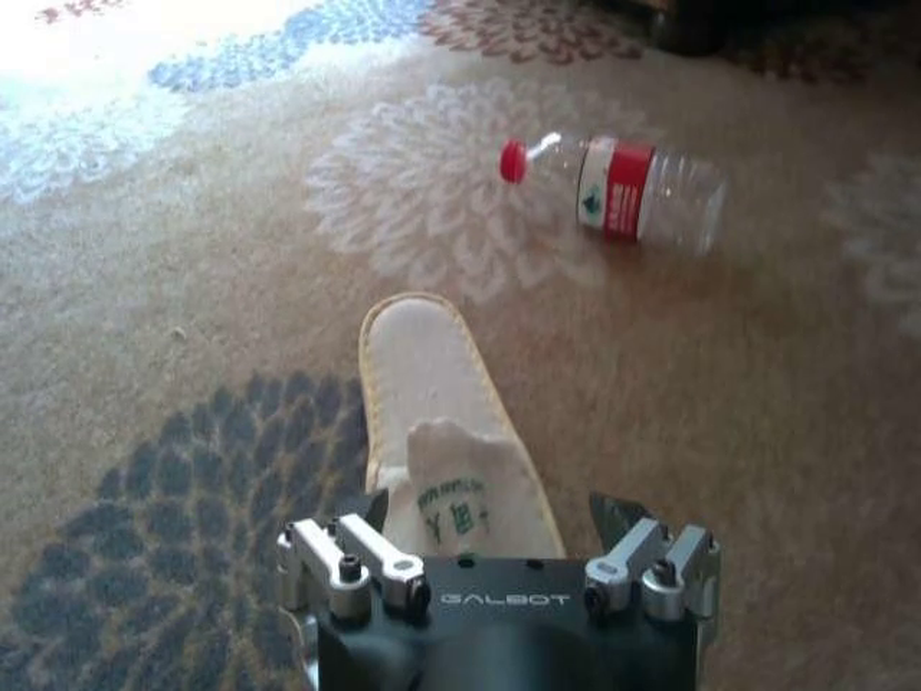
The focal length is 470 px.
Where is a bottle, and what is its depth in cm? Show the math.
Location: (635, 193)
Edge pixels: (499, 161), (720, 214)
Span in the image = √((720 - 499)² + (214 - 161)²) = 227 px
Real span ≈ 21.6 cm
Distance from the camera = focal length × real span / span in the image = 470 × 21.6 / 227 = 44.7 cm
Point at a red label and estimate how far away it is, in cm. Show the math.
Location: (631, 159)
Edge pixels: (608, 188), (641, 194)
Span in the image = √((641 - 608)² + (194 - 188)²) = 34 px
Real span ≈ 3.0 cm
Distance from the camera = focal length × real span / span in the image = 470 × 3.0 / 34 = 41.5 cm
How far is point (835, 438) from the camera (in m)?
0.312
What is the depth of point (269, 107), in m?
0.735
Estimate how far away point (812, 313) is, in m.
0.388
